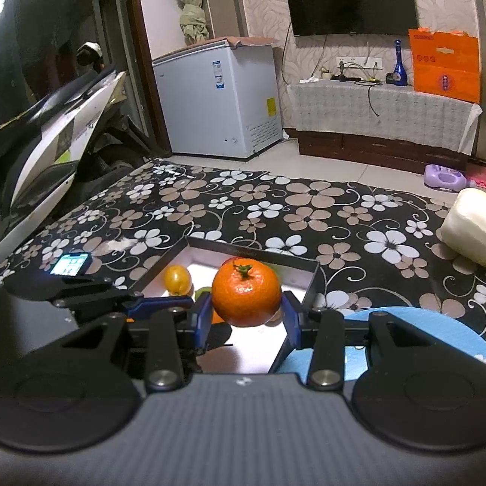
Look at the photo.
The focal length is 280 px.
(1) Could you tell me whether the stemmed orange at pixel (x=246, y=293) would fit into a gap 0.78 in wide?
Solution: no
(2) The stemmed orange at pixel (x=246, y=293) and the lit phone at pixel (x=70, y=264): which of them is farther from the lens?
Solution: the lit phone
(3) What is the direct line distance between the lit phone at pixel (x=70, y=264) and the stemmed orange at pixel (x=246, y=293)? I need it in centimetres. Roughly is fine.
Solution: 39 cm
